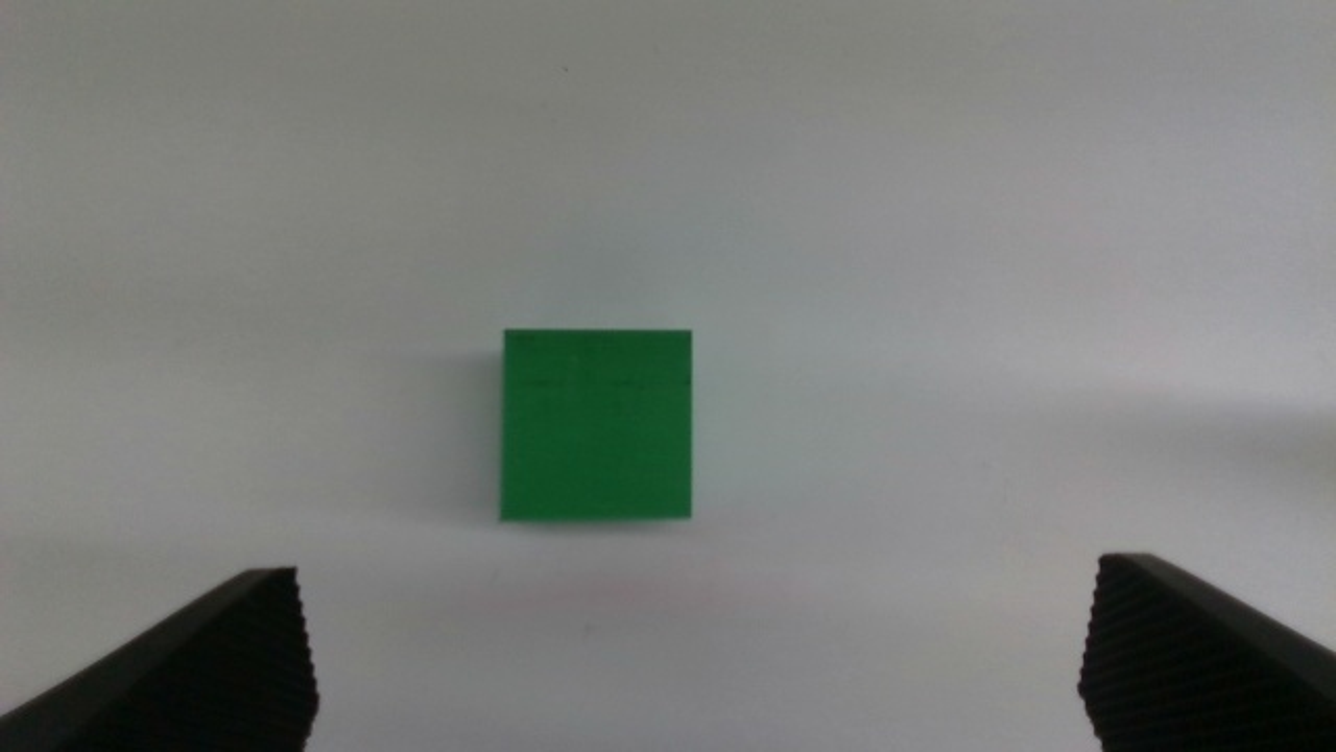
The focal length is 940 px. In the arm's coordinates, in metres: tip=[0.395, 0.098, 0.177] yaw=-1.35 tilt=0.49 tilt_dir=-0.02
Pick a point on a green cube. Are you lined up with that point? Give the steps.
Green cube: at (595, 456)
Going straight down, the gripper lands at: (619, 555)
Offset right in the image ≈ -0.009 m
Offset up in the image ≈ 0.028 m
Image right, in the arm's axes = (cos(yaw), sin(yaw)) = (cos(-1.35), sin(-1.35)) = (0.219, -0.976)
Image up, in the arm's axes = (-sin(yaw), cos(yaw)) = (0.976, 0.219)
Move = offset right × image right + offset up × image up = -0.009 × (0.219, -0.976) + 0.028 × (0.976, 0.219) = (0.025, 0.015) m
New position = tip + move = (0.395, 0.098) + (0.025, 0.015) = (0.420, 0.113) m
Distance to move = √(0.025² + 0.015²) = 0.029 m
Lined up (within 0.02 m)? 0.029 ≥ 0.02, so no
